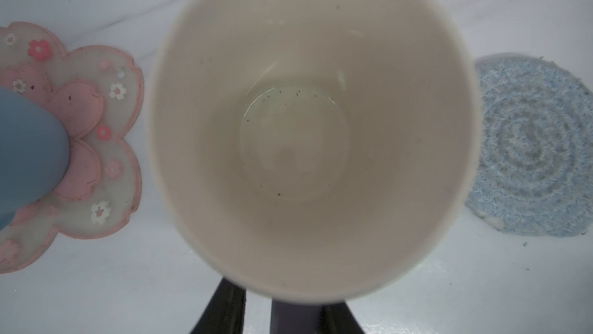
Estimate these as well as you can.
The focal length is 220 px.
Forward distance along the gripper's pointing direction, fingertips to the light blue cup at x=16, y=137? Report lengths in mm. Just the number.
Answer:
37
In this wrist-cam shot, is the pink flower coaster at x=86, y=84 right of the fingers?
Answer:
no
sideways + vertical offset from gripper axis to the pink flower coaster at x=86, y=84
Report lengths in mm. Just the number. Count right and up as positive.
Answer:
(-130, 52)
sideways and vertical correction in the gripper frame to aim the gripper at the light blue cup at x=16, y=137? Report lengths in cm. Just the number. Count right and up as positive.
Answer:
(-13.0, 4.0)
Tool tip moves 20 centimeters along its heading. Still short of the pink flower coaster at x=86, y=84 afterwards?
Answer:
no
